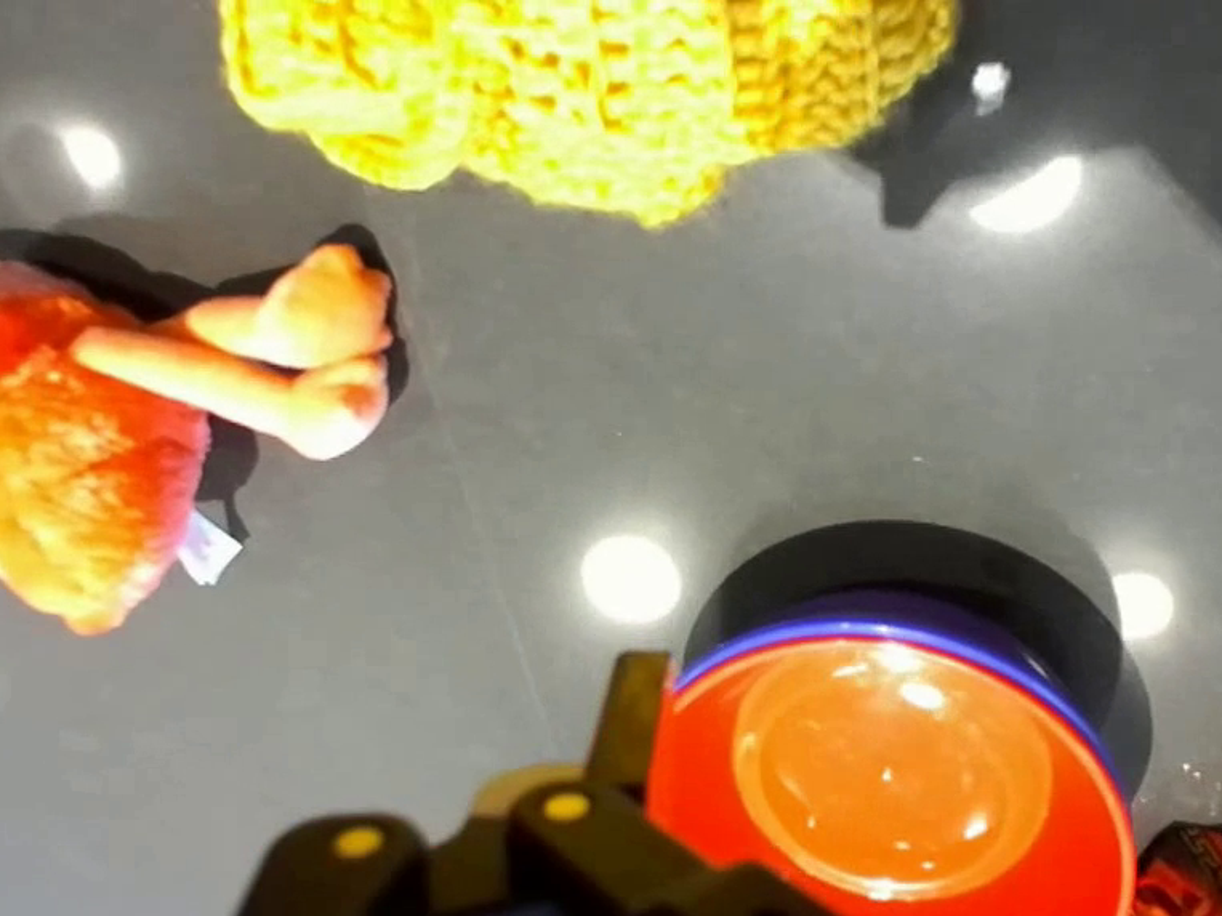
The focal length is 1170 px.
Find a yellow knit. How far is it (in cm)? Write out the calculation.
Position in the image: (593, 101)
Edge pixels: (247, 112), (883, 112)
Size in the image = 883 - 247 = 636 px
Physical size ~ 14.0 cm
Distance = focal length * physical size / size in the image = 1170 * 14.0 / 636 = 25.8 cm
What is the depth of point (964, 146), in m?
0.268
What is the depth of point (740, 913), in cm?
9.2
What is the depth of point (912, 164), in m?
0.273
